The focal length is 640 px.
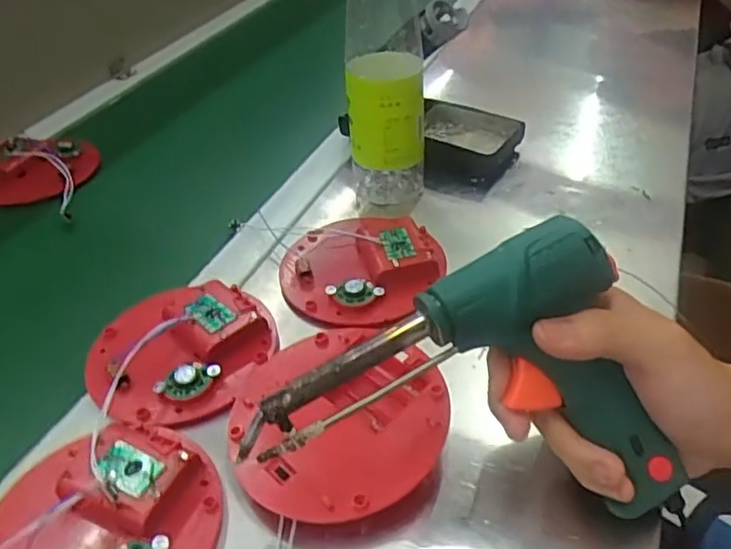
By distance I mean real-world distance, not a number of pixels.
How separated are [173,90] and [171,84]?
0.01 meters

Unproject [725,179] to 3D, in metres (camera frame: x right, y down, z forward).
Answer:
(0.573, -0.151, 1.011)

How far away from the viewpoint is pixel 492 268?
0.29 meters

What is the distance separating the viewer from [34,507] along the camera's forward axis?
346 millimetres

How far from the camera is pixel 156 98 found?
42.38 inches

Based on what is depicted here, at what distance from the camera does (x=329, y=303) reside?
0.45m

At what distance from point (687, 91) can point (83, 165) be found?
103.3 centimetres

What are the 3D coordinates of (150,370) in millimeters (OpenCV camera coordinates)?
(-137, 61, 407)

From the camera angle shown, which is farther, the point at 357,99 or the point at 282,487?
the point at 357,99

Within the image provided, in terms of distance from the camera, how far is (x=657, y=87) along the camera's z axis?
1127 millimetres

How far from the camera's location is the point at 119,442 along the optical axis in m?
0.35

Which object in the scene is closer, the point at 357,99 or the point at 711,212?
the point at 357,99

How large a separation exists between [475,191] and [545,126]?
2.30m

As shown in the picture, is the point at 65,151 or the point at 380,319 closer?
the point at 380,319

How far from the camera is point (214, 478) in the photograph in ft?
1.14

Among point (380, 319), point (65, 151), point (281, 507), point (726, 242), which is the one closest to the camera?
point (281, 507)

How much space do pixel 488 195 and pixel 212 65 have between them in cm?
67.6

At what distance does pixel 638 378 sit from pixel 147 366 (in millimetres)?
289

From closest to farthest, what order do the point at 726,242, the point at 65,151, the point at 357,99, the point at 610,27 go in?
the point at 357,99 < the point at 65,151 < the point at 610,27 < the point at 726,242

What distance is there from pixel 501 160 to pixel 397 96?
132 mm

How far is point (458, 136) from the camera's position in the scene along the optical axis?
62.5cm

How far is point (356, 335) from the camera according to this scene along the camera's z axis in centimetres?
39.6

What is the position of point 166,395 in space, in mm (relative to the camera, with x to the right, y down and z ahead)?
(-122, 74, 389)
